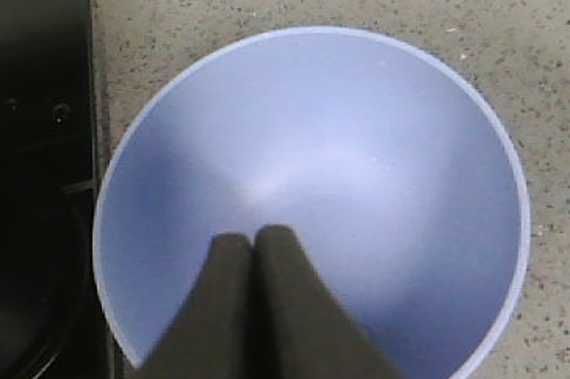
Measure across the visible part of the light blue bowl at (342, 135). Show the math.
Actual size ≈ 15.0 cm
Edges: (105, 178), (528, 232)
Size in pixels = √((528 - 105)² + (232 - 178)²) = 426 px
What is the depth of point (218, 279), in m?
0.10
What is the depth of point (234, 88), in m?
0.32
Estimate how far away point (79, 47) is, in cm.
41.3
